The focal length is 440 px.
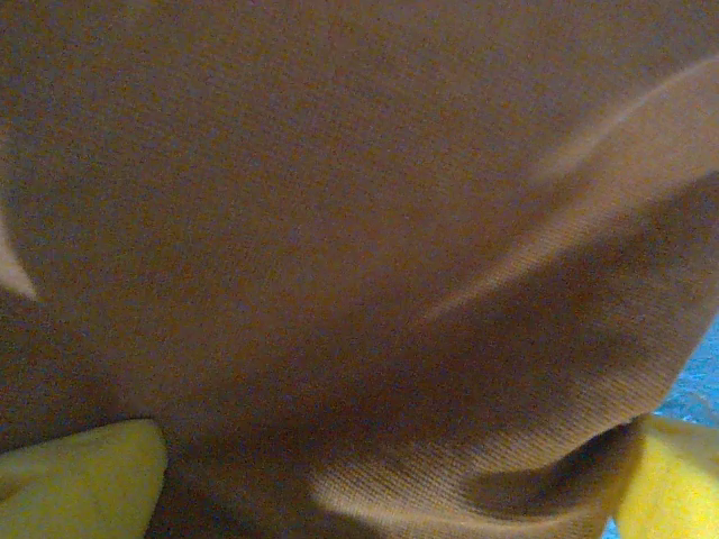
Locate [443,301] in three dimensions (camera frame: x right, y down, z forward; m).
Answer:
(0.019, 0.007, 0.106)

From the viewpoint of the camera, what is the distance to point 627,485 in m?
0.081

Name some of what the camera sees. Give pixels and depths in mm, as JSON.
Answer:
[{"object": "trousers", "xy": [338, 225], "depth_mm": 96}]

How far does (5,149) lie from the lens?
81 mm

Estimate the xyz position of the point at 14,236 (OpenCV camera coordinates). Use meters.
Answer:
(-0.070, -0.007, 0.087)

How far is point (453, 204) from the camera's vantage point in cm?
9.9

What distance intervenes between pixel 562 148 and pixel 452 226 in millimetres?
29

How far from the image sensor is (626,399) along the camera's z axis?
0.278 feet

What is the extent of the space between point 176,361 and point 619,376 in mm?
93

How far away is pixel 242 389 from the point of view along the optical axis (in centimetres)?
10.4

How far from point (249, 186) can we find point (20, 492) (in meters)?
0.063

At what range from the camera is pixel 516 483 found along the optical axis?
0.090 m

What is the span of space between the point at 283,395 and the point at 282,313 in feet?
0.069

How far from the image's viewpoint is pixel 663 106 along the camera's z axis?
0.309 ft

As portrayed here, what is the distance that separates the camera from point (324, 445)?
0.330 feet
